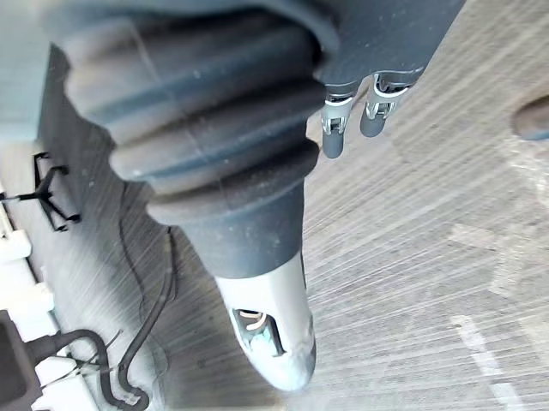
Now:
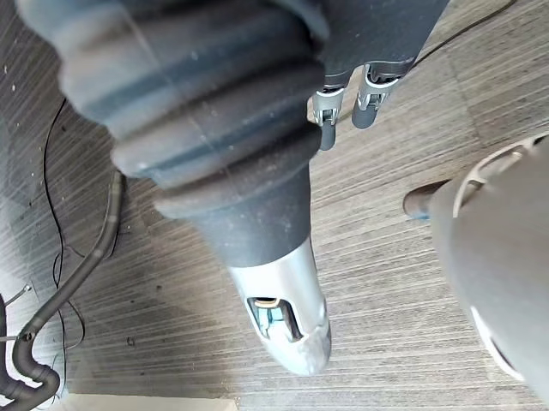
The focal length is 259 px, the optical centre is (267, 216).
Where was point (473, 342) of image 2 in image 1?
[458, 339]
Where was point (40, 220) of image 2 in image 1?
[126, 276]
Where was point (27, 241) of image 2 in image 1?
[120, 293]
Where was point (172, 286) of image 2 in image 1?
[220, 316]
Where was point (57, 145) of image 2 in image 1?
[126, 220]
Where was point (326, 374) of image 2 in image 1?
[347, 380]
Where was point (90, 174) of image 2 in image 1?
[150, 237]
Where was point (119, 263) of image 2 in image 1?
[181, 302]
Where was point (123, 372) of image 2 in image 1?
[200, 391]
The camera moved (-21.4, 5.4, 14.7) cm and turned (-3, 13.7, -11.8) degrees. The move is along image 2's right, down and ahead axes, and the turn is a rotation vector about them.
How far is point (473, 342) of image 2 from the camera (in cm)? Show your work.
Same point in image 1: (458, 339)
Lens distortion: small
With the camera's turn undone = (458, 339) rotated by (3, -13.7, 11.8) degrees = (350, 335)
Shift in x = 350 − 473 = -123 px
Pixels from centre = 350 − 267 = 83 px
Depth = (focal length × move right − pixels from centre × move ahead) / shift = (259 × (-21.4) − 83 × 14.7) / (-123) = (-5542.6 − 1220.1) / (-123) = -6762.7 / (-123) = 55.0 cm
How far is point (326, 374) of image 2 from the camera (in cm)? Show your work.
Same point in image 1: (347, 380)
Lens distortion: small
With the camera's turn undone = (347, 380) rotated by (3, -13.7, 11.8) degrees = (250, 363)
Shift in x = 250 − 326 = -76 px
Pixels from centre = 250 − 267 = -17 px
Depth = (focal length × move right − pixels from centre × move ahead) / shift = (259 × (-21.4) − (-17) × 14.7) / (-76) = (-5542.6 − (-249.9)) / (-76) = -5292.7 / (-76) = 69.6 cm
